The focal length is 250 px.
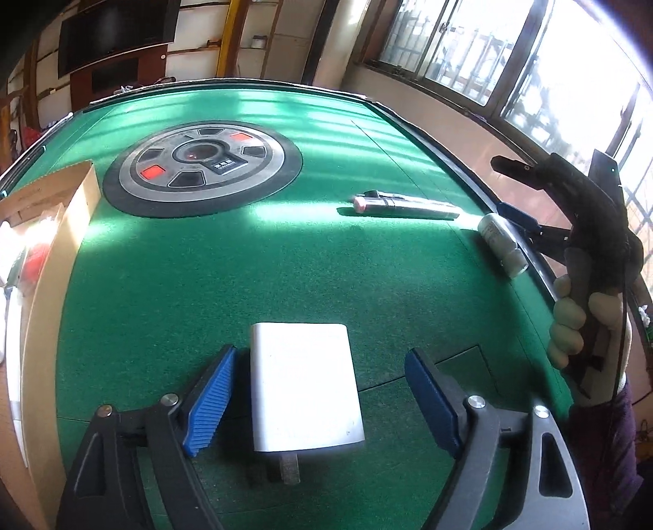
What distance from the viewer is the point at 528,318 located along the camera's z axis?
20.5cm

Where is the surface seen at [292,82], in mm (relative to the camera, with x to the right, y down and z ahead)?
(-259, -1750, 1678)

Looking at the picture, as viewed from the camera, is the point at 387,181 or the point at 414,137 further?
the point at 414,137

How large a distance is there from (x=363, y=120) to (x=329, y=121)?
11.8 cm

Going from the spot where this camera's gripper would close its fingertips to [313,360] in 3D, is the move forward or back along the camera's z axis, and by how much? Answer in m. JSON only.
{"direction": "back", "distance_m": 0.023}

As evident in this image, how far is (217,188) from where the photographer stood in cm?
19.8

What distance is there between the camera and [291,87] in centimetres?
50.6

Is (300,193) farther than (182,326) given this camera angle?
Yes

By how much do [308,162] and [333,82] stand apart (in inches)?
78.61

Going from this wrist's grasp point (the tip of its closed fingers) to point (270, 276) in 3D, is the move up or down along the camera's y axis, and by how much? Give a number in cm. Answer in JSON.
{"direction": "up", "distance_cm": 3.8}

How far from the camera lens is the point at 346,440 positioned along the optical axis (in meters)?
0.09

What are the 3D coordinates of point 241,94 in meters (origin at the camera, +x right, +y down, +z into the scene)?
(-0.178, -0.411, 0.417)

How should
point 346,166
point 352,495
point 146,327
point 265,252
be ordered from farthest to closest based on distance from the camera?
point 346,166
point 265,252
point 146,327
point 352,495

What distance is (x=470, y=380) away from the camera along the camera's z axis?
0.477 ft

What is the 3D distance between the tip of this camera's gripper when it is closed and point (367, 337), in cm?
3.3

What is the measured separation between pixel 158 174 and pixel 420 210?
0.884 ft

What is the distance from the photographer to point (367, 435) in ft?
0.37

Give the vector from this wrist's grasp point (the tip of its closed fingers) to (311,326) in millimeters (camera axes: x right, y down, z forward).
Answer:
(-5, -13, -13)

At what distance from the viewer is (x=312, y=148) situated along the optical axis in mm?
290

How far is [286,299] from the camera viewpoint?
0.493 feet

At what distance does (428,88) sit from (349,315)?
1660 millimetres

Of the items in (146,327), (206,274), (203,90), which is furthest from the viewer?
(203,90)

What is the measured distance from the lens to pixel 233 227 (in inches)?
6.88

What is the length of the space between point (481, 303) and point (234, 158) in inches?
11.23

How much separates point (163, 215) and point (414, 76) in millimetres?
1793

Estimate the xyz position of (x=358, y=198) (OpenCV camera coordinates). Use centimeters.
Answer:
(3.3, -7.3, 21.3)

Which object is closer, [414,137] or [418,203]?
[418,203]
